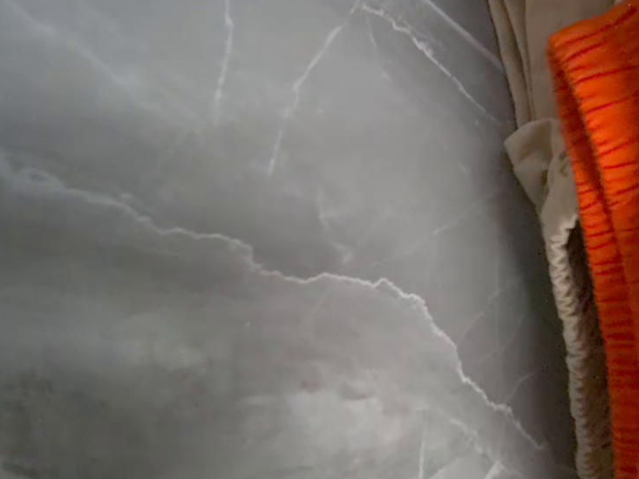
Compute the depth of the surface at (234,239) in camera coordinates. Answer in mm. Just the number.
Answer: 142
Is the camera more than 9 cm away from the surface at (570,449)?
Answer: yep
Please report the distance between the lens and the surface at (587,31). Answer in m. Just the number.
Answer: 0.127
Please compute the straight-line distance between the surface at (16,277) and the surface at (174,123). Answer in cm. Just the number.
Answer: 4.4
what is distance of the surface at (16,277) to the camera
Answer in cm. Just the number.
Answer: 12.2
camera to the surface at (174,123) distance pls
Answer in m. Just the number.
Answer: 0.142
